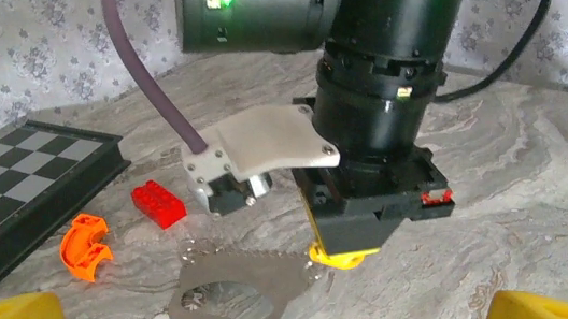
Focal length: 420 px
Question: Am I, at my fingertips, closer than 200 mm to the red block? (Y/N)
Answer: N.

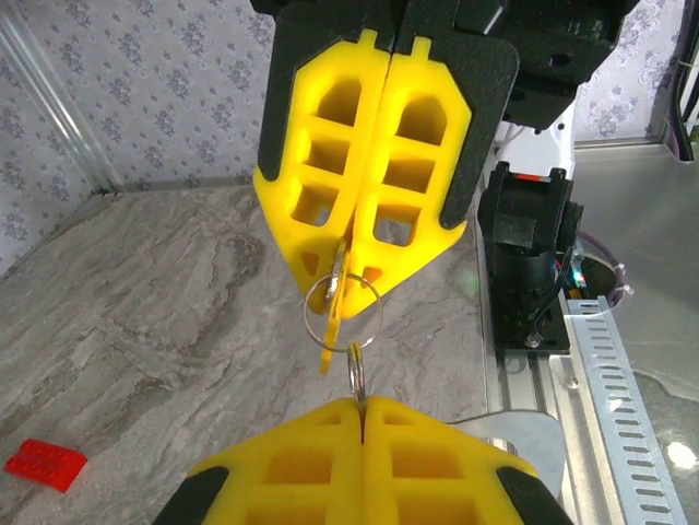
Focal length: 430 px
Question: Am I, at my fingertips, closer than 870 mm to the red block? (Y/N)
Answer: Y.

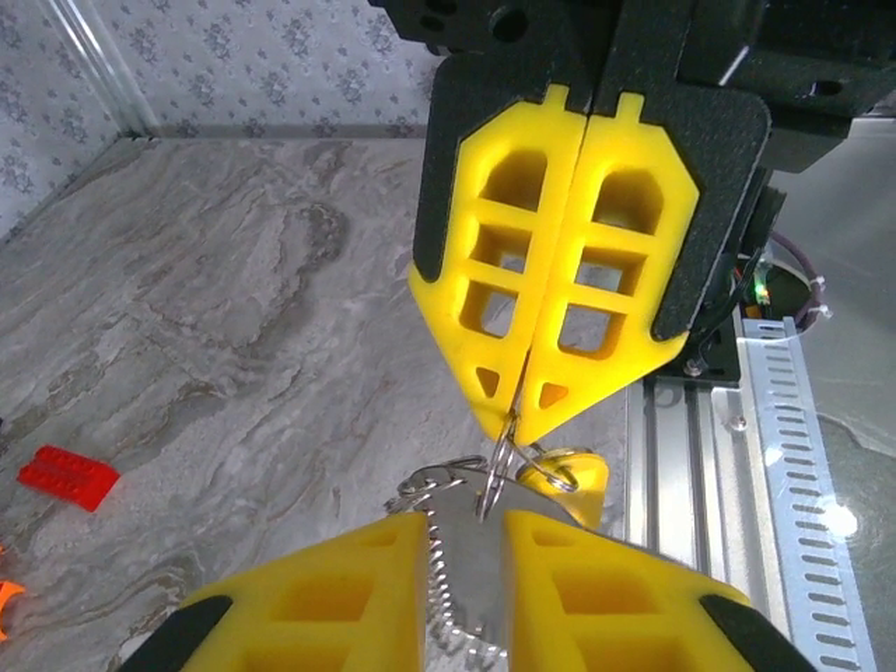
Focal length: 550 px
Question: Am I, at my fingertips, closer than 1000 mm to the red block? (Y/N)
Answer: Y.

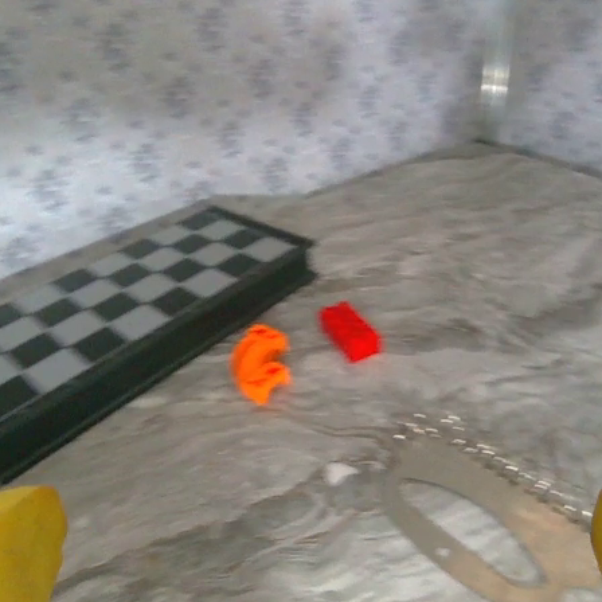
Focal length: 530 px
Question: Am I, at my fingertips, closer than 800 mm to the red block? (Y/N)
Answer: Y.

